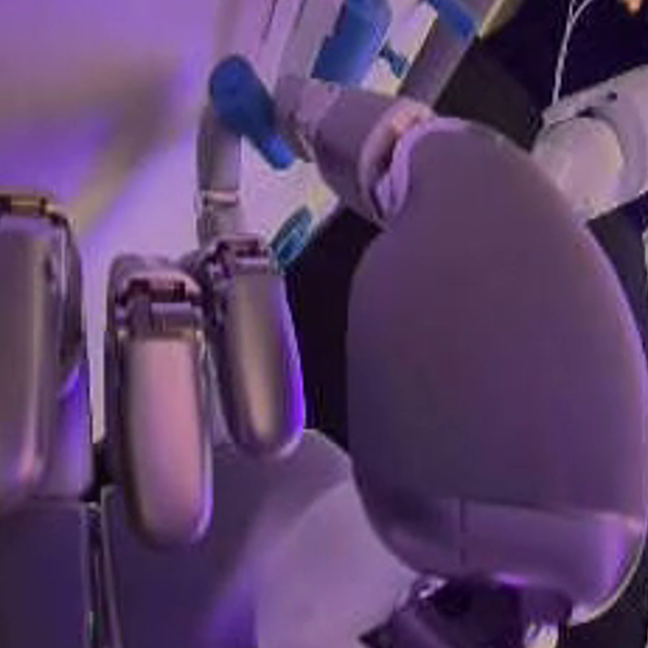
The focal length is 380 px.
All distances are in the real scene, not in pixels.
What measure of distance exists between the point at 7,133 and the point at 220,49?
3.12 inches

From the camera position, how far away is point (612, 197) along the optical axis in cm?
33.5

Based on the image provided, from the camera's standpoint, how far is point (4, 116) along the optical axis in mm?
67

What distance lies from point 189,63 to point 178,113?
19 millimetres

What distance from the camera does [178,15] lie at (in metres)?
0.092

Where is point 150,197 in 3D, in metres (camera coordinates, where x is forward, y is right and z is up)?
(0.147, -0.075, 0.042)

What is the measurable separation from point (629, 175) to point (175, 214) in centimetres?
44.3

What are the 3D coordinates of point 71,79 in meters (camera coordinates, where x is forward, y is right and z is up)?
(0.077, -0.069, 0.050)

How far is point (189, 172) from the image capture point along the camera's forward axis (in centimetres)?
16.0

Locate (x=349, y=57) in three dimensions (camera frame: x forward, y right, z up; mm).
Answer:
(141, 12, 89)

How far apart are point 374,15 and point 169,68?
8.5cm

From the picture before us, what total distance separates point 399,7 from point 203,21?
0.554 ft

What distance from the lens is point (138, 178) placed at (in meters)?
0.132

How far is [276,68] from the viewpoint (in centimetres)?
13.7

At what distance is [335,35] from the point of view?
133 mm

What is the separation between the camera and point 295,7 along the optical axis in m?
0.115

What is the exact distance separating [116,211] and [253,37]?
0.256 ft

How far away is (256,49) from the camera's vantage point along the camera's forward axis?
0.118 metres
